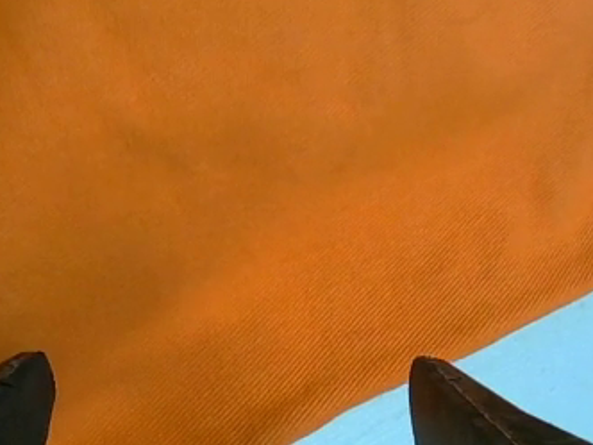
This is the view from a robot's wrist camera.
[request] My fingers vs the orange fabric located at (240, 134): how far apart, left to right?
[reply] It comes to 0.2cm to the right.
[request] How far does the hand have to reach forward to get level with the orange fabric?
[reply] 5.8cm or so.
